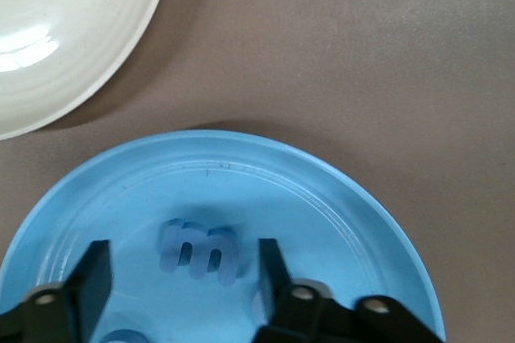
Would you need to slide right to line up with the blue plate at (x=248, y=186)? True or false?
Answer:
true
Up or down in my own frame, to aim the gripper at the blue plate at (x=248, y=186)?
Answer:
up
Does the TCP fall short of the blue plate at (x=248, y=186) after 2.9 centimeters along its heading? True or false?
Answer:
false
